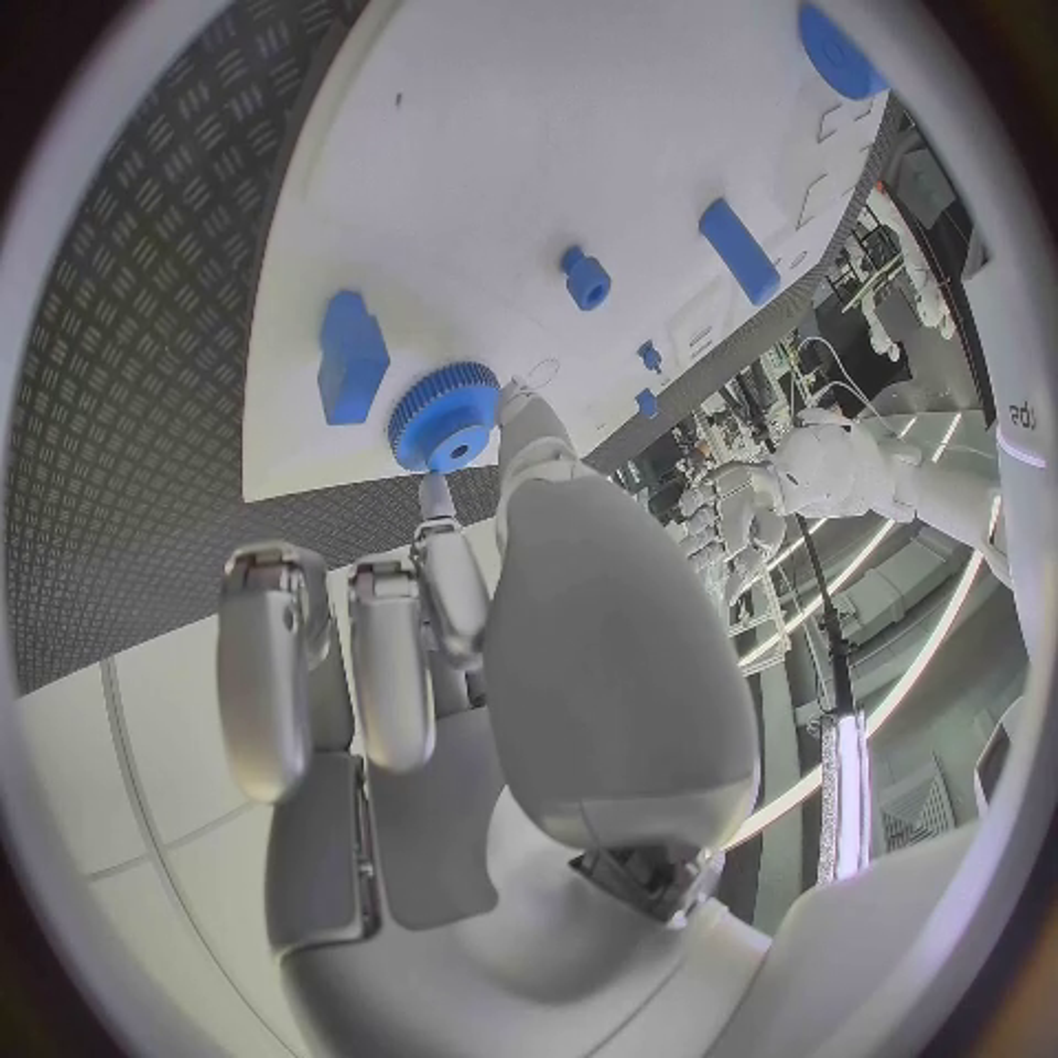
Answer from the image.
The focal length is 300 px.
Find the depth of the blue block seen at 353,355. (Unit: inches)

2.3

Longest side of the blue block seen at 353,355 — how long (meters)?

0.031

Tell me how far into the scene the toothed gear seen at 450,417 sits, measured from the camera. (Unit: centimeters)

12.1

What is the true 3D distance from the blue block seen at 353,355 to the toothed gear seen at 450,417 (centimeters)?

6.3

